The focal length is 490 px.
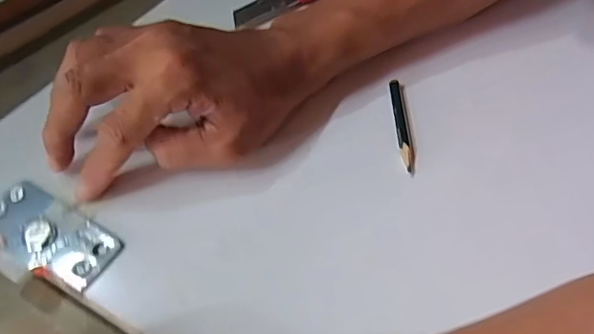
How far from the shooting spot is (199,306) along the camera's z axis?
0.796ft

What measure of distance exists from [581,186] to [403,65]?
0.466 feet

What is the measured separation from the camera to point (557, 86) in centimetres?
35.8

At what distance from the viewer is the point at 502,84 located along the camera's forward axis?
0.355 m

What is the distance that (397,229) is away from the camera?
289mm

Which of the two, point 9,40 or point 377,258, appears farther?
point 9,40

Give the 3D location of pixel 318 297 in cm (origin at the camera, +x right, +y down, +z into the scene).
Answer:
(1.1, 6.7, 25.5)

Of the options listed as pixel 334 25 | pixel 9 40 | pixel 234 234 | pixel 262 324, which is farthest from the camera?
pixel 9 40

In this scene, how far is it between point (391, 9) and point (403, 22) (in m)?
0.015

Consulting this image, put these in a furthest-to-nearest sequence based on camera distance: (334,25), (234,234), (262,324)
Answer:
1. (334,25)
2. (234,234)
3. (262,324)

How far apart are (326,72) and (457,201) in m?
0.115

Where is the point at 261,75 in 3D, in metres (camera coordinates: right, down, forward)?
(-0.020, -0.052, 0.281)

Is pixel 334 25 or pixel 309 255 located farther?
pixel 334 25

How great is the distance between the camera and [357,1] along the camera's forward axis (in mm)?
318

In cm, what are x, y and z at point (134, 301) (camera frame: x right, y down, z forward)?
(-7.9, 6.5, 24.0)

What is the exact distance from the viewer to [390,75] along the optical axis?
343mm

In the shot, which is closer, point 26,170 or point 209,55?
point 209,55

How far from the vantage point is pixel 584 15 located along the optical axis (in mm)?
395

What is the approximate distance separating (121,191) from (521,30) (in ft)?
1.036

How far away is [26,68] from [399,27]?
0.909 ft

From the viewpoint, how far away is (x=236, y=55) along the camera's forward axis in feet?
0.902

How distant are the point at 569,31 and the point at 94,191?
0.363 metres

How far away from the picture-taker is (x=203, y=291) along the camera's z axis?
0.248 m
